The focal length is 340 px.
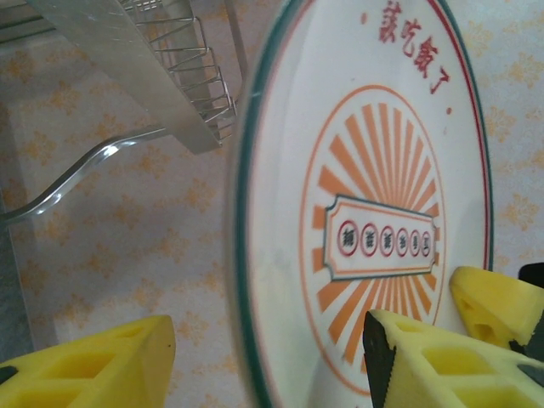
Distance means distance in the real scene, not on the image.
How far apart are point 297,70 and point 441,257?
0.401ft

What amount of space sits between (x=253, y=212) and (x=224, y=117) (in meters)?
0.326

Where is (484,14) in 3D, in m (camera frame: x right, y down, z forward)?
(0.347, -0.305, 0.529)

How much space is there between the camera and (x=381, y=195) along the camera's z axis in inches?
4.85

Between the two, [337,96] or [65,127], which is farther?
[65,127]

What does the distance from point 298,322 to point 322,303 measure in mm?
13

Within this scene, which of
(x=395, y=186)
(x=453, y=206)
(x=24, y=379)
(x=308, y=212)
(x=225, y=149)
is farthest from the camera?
(x=225, y=149)

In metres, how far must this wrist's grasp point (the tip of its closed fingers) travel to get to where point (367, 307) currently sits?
0.040

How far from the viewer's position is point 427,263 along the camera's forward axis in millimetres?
149

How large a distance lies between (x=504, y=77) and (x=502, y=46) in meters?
0.050

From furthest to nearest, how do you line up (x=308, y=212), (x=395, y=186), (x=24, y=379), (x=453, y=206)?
(x=453, y=206) → (x=395, y=186) → (x=308, y=212) → (x=24, y=379)

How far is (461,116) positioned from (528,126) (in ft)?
1.597

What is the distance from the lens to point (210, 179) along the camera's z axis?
556mm

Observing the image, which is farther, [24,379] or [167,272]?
[167,272]

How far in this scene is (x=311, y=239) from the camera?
3.66 inches

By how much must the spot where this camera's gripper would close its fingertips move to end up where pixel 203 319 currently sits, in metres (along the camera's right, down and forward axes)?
(-0.108, 0.156, 0.462)

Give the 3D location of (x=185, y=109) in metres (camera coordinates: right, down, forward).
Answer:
(-0.061, -0.071, 0.247)

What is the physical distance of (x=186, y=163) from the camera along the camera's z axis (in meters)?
0.558

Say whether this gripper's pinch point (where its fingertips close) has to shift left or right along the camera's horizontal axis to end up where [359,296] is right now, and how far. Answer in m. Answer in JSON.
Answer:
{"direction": "right", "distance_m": 0.030}

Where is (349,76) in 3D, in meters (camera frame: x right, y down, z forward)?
(0.026, -0.040, 0.104)

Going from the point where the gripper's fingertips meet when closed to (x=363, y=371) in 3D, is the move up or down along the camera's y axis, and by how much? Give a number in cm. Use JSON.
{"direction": "down", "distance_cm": 2.1}

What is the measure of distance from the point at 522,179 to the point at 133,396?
631 millimetres

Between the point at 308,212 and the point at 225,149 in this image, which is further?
the point at 225,149

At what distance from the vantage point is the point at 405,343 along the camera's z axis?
0.232 feet

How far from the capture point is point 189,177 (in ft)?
1.829

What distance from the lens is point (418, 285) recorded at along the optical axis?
0.143 meters

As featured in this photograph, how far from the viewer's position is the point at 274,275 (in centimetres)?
7.7
